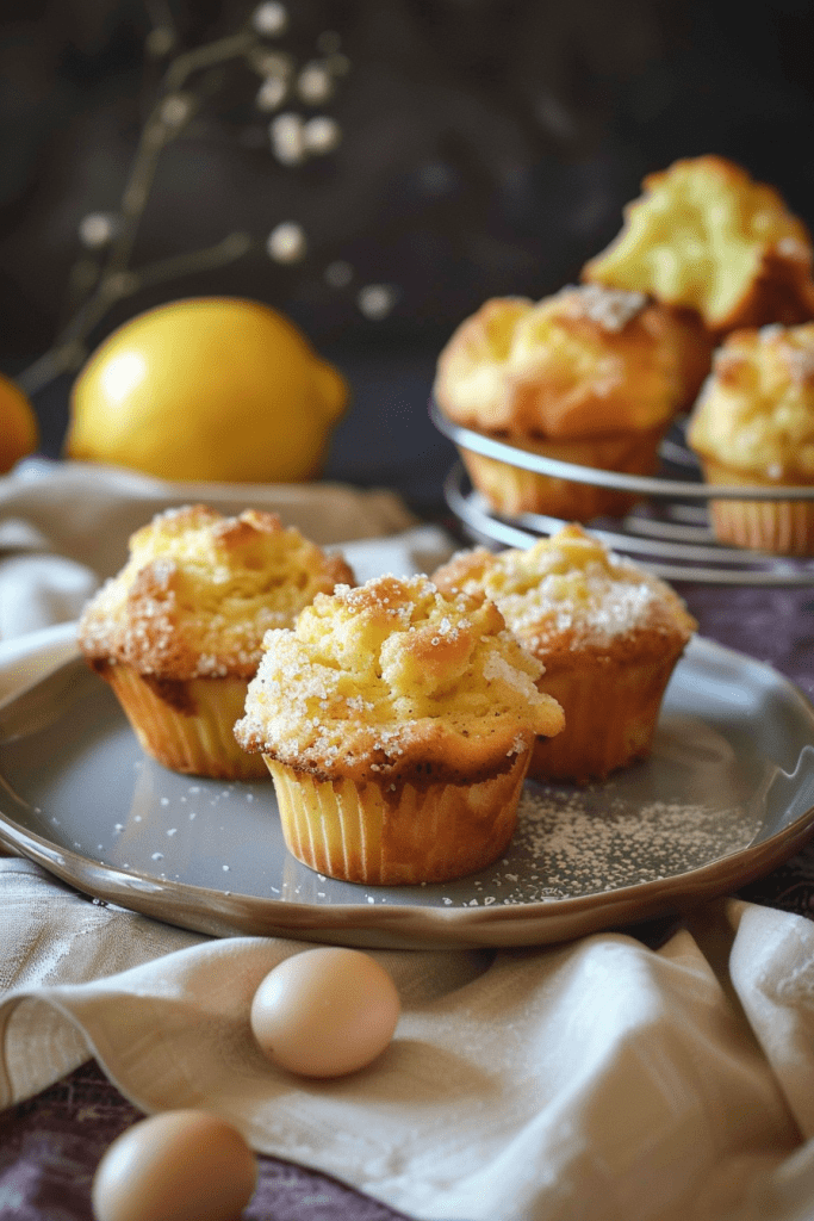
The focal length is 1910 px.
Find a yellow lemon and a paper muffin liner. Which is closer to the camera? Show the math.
Yellow lemon: at (206, 395), depth ≈ 68.1 cm
Paper muffin liner: at (398, 825), depth ≈ 41.1 cm
Depths: 41.1 < 68.1
Answer: paper muffin liner
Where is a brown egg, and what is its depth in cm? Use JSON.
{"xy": [324, 1011], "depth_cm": 35.2}
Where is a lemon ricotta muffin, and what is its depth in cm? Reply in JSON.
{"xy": [397, 731], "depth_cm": 40.3}
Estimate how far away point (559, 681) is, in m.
0.46
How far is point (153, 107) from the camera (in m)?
0.84
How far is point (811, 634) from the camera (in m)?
0.56
